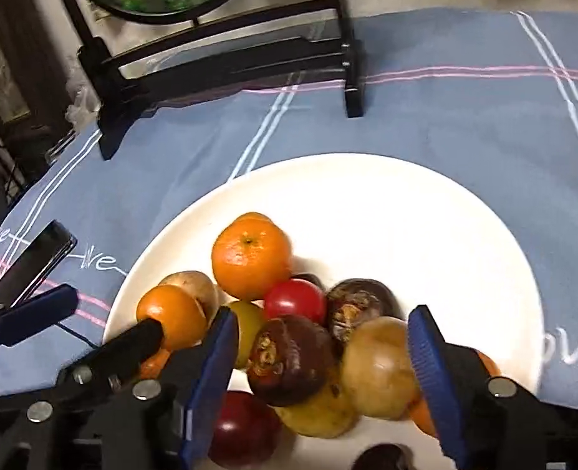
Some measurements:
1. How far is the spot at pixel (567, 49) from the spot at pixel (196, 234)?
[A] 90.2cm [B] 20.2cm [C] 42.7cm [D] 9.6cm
C
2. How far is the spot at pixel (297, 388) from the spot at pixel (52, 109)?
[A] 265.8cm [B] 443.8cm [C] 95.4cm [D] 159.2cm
D
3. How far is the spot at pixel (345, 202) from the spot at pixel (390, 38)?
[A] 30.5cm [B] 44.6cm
A
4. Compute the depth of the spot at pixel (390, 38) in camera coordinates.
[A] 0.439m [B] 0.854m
A
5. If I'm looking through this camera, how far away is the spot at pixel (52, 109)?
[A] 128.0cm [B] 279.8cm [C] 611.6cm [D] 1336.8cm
A
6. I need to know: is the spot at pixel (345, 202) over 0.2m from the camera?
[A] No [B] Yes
B
